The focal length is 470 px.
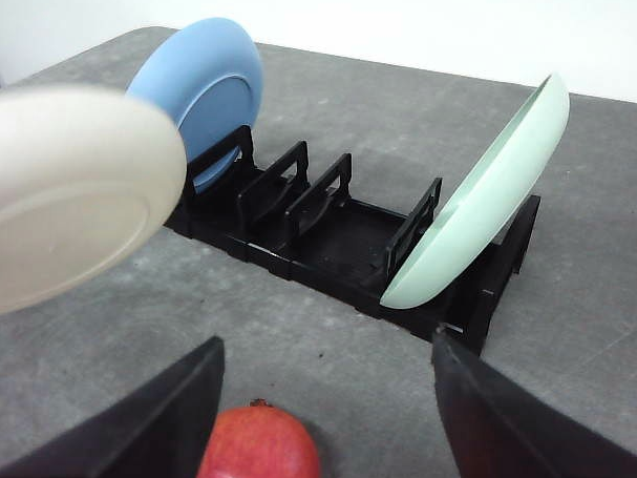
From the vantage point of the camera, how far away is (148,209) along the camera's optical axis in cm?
32.7

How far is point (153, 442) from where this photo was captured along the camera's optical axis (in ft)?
0.275

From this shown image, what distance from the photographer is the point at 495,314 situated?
0.387 meters

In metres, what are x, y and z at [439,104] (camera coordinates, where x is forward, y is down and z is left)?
(0.653, -0.186, -0.167)

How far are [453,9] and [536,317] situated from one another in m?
0.483

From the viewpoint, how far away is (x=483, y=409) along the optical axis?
0.299 ft

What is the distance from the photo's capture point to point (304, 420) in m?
0.335

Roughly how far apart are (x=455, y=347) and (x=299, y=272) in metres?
0.311

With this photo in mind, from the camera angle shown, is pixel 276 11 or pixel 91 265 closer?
pixel 91 265

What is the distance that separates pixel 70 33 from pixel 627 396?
128.3 cm

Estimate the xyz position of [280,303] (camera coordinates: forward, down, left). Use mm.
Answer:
(416, 56, 33)

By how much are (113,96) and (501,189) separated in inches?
8.96

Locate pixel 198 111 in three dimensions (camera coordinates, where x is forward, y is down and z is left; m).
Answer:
(0.417, -0.111, 0.104)

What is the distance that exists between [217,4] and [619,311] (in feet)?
2.686

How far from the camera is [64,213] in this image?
275 millimetres

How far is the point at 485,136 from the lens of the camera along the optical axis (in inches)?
23.09

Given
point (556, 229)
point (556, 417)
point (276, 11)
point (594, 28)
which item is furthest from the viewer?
point (276, 11)

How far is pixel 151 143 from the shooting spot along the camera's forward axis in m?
0.303

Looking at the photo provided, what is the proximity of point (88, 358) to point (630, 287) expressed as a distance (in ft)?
1.477

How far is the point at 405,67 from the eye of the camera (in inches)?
29.49

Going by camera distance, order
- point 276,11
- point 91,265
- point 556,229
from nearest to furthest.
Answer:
point 91,265
point 556,229
point 276,11

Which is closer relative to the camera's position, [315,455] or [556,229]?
[315,455]

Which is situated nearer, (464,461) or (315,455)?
(464,461)
